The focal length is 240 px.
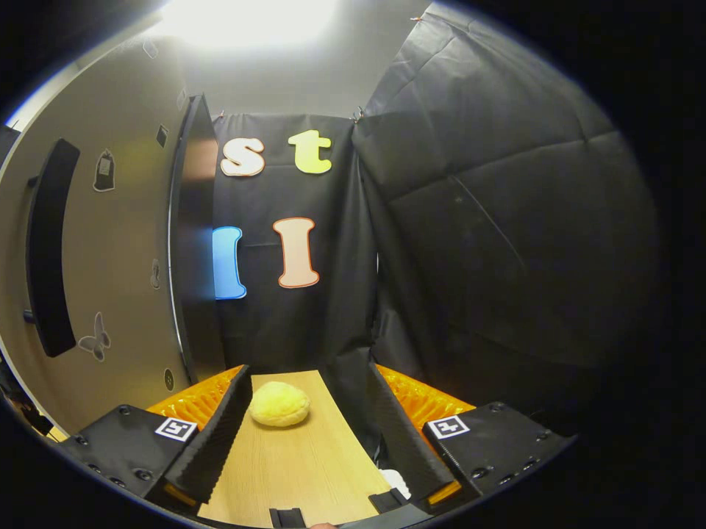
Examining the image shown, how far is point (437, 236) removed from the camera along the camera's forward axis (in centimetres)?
55.7

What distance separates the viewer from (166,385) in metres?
0.220

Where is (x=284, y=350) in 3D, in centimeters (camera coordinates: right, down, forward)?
(-28.3, 41.9, 91.3)

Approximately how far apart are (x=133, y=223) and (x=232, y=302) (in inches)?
27.20

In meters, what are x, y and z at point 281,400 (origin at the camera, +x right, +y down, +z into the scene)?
(-0.151, 0.359, 0.443)

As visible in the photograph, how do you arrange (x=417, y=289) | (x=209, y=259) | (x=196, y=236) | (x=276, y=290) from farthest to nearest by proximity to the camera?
(x=276, y=290) → (x=417, y=289) → (x=209, y=259) → (x=196, y=236)

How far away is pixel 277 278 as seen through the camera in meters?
0.896

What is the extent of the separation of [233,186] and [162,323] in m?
0.756

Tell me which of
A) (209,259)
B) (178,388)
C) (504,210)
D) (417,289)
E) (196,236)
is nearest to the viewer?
(178,388)

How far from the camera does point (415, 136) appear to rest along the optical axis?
21.26 inches

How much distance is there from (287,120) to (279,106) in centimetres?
14.5

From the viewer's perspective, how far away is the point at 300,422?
46.6cm

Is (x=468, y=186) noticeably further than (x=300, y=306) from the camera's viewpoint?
No

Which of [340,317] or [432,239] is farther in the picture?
[340,317]

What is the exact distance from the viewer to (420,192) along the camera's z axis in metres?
0.584

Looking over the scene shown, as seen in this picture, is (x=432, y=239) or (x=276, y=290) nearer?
(x=432, y=239)

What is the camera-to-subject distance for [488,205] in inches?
14.98

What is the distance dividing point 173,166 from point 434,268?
2.116 feet

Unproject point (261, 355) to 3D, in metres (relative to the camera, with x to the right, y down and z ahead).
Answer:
(-0.375, 0.446, 0.874)

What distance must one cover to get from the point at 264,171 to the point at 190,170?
1.891 ft

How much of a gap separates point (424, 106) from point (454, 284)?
1.682 ft

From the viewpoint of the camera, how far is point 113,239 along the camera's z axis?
0.514ft

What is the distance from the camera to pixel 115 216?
15.8 cm
